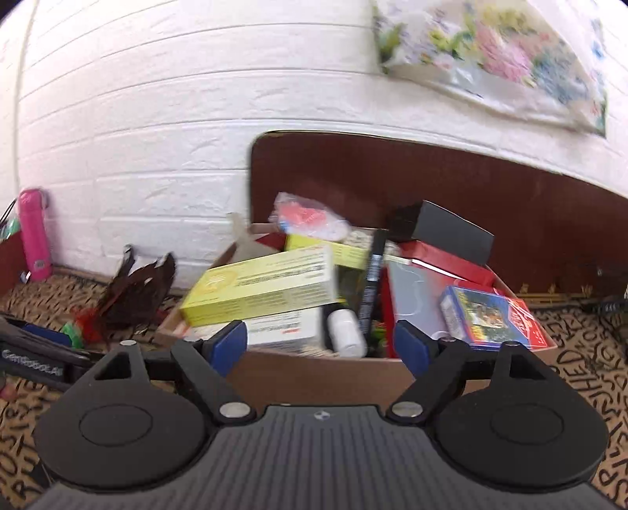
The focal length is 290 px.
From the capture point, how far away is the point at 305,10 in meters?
0.32

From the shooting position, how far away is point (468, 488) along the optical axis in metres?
0.03

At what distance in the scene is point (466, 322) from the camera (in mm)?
180

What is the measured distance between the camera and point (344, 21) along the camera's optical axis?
0.32 meters

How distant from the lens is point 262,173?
398 mm

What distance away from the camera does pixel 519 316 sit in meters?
0.20

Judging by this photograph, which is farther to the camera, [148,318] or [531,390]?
[148,318]

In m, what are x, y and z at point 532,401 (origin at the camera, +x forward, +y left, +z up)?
(0.050, -0.050, -0.034)

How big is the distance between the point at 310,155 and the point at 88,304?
439mm

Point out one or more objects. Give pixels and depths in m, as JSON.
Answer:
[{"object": "white cap", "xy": [347, 334], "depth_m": 0.182}, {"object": "card pack", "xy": [491, 318], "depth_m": 0.188}, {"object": "cardboard box", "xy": [314, 377], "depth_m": 0.176}, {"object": "dark brown board", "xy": [432, 177], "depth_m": 0.386}, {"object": "floral bag", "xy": [491, 59], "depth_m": 0.298}, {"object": "feather shuttlecock", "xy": [126, 298], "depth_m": 0.334}]

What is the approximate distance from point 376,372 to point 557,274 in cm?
48.7

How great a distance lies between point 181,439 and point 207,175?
429 mm

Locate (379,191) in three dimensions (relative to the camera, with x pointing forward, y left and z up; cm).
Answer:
(39.9, -7.9, 9.1)

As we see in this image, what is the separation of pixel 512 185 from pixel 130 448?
1.634 feet

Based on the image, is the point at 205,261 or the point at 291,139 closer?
the point at 291,139

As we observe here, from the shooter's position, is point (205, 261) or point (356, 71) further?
point (205, 261)

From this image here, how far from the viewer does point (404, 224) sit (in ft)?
1.09

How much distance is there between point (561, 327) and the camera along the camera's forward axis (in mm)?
356
